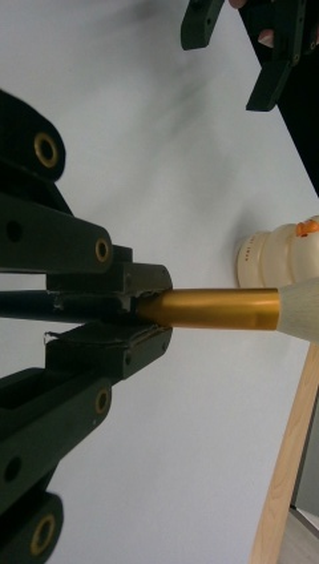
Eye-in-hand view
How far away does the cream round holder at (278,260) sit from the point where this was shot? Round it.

29 centimeters from the camera.

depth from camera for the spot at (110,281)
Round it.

Approximately 7 centimeters.

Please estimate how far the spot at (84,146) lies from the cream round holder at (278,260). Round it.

About 21 centimeters.

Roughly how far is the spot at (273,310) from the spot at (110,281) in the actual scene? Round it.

5 centimeters or so.

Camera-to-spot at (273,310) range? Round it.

Somewhere near 8 centimeters.

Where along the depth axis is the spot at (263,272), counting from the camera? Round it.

I'd estimate 31 centimeters.

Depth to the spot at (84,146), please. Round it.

It's 23 centimeters away.

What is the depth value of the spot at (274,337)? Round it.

Close to 37 centimeters.

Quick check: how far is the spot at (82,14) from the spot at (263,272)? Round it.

I'd say 29 centimeters.

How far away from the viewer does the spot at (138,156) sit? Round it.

26 centimeters, roughly.

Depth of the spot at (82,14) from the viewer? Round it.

24 centimeters from the camera.

